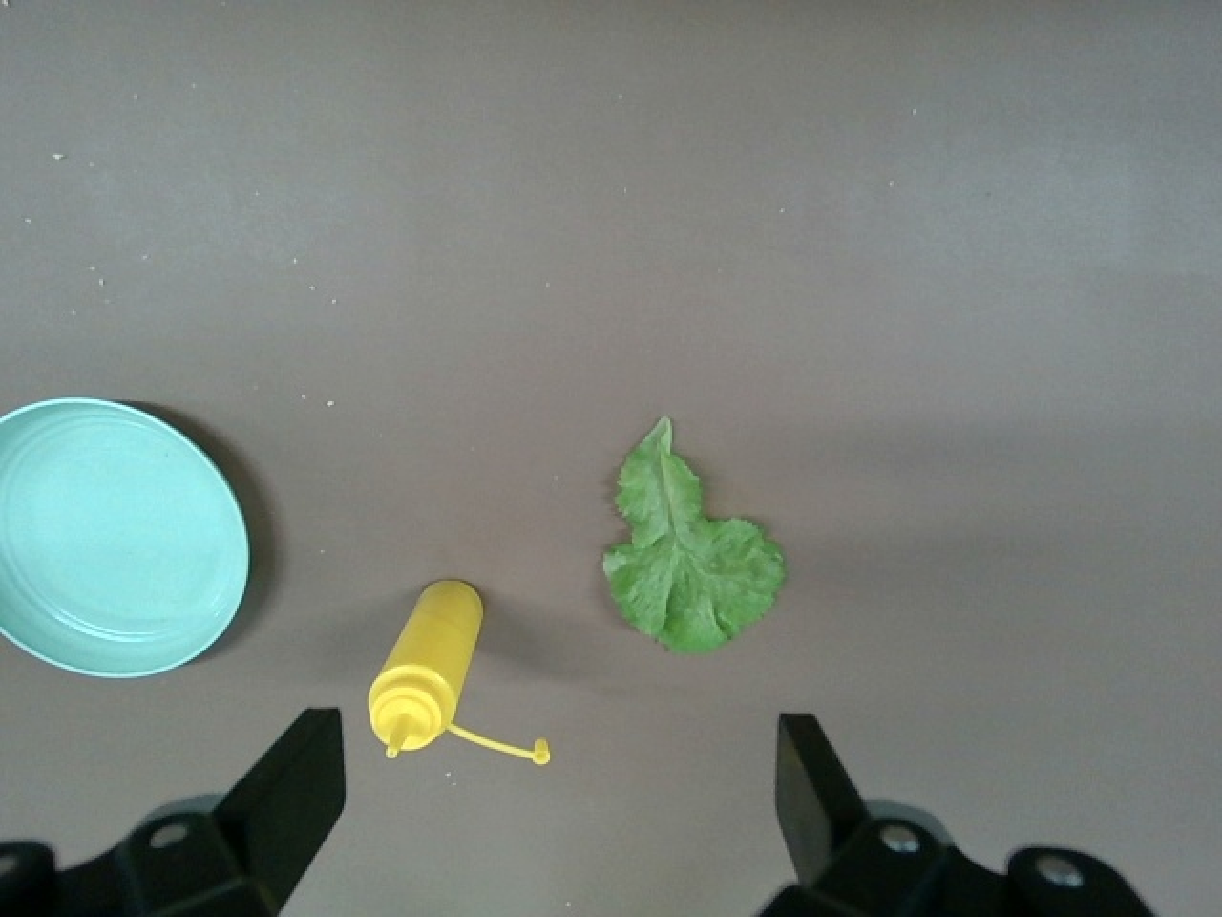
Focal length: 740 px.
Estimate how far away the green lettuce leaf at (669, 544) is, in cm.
54.8
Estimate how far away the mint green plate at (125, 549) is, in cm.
52.8
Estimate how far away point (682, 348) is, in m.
0.50
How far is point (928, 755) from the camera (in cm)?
57.6
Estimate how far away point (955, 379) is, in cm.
51.1
